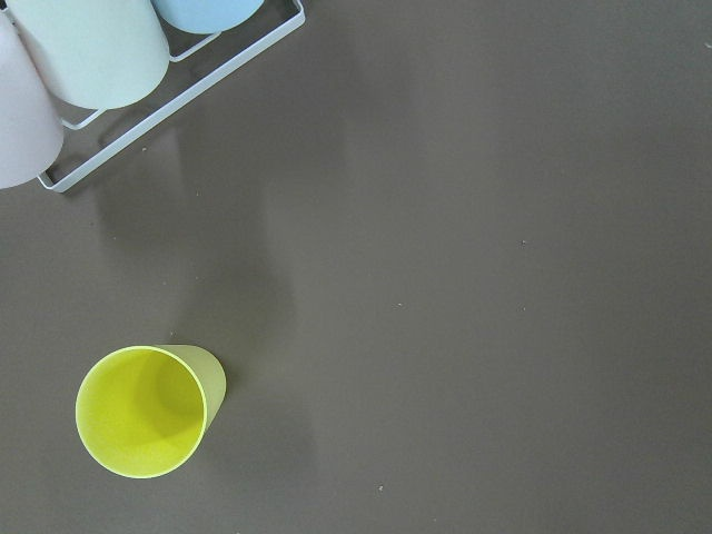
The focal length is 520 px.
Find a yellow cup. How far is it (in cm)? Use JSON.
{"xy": [149, 401], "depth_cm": 35.8}
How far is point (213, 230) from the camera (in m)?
0.377
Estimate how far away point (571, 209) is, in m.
0.375
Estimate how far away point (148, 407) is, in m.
0.354
